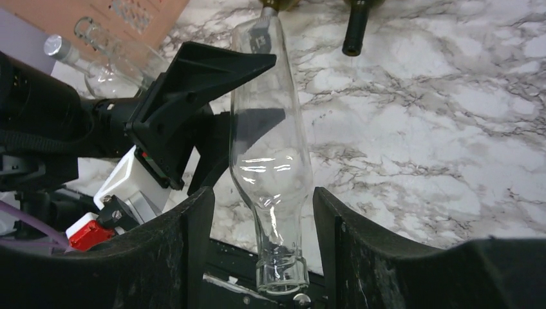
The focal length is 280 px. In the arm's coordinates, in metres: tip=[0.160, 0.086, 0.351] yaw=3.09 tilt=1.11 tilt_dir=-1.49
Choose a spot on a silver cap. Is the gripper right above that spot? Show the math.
Silver cap: at (57, 45)
Where the gripper would land: (283, 197)
Gap right in the image ≈ -0.333 m
Gap up in the image ≈ 0.220 m
Image right, in the arm's axes = (cos(yaw), sin(yaw)) = (cos(3.09), sin(3.09)) = (-0.999, 0.052)
Image up, in the arm's axes = (-sin(yaw), cos(yaw)) = (-0.052, -0.999)
Move = gap right · image right + gap up · image up = -0.333 · (-0.999, 0.052) + 0.220 · (-0.052, -0.999) = (0.321, -0.237) m
Goal = tip + move = (0.160, 0.086) + (0.321, -0.237) = (0.481, -0.151) m
Length of the move = √(0.321² + (-0.237)²) = 0.399 m
Lined up (within 0.02 m)? 0.399 ≥ 0.02, so no
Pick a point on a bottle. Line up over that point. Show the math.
Bottle: at (109, 86)
Where the gripper would land: (283, 197)
Gap right in the image ≈ -0.333 m
Gap up in the image ≈ 0.202 m
Image right, in the arm's axes = (cos(yaw), sin(yaw)) = (cos(3.09), sin(3.09)) = (-0.999, 0.052)
Image up, in the arm's axes = (-sin(yaw), cos(yaw)) = (-0.052, -0.999)
Move = gap right · image right + gap up · image up = -0.333 · (-0.999, 0.052) + 0.202 · (-0.052, -0.999) = (0.322, -0.219) m
Goal = tip + move = (0.160, 0.086) + (0.322, -0.219) = (0.482, -0.133) m
Length of the move = √(0.322² + (-0.219)²) = 0.389 m
Lined up already (within 0.02 m)? 0.389 ≥ 0.02, so no
